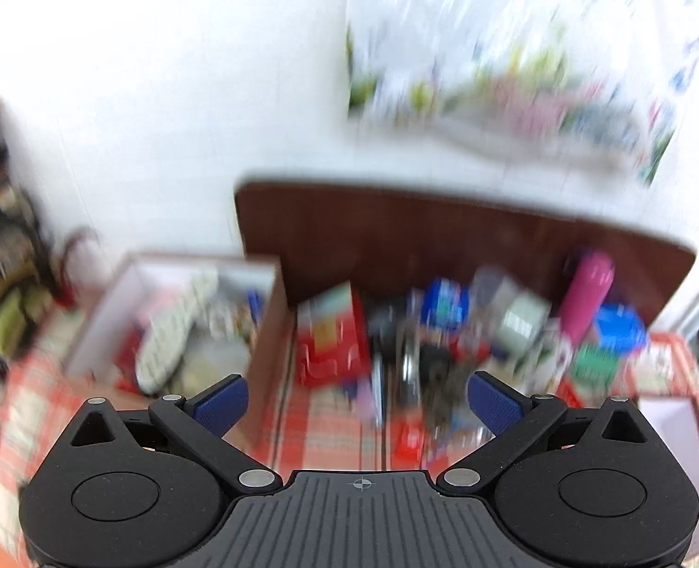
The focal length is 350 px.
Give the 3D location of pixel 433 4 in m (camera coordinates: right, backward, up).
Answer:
(0.078, -0.250, 0.271)

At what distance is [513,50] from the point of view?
251 mm

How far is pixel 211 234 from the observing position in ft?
1.766

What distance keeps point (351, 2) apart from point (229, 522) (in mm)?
399

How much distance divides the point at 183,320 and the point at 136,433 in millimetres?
450

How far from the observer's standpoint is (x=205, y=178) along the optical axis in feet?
1.531

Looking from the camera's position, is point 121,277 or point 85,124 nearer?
point 85,124

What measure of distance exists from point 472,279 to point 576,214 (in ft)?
0.663

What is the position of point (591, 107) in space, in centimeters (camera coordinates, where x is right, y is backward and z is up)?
(26.3, -27.7, 19.7)

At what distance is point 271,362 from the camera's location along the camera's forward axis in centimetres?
49.9

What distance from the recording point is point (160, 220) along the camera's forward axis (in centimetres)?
52.1

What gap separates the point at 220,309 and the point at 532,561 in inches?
19.84

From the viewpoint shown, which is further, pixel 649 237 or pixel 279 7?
pixel 649 237

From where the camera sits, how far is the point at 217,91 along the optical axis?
1.230 feet

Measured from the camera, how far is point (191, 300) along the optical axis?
0.513 meters

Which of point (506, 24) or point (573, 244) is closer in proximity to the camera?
point (506, 24)

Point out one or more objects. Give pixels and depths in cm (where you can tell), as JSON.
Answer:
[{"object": "dark wooden board", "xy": [392, 238], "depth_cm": 50.1}, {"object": "blue box", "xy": [621, 326], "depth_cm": 49.6}, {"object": "red box", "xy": [332, 345], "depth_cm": 48.7}, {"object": "red checked tablecloth", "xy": [327, 434], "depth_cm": 45.3}, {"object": "pink bottle", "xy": [588, 298], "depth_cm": 45.0}, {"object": "white box", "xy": [672, 424]}]

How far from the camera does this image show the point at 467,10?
24.4cm
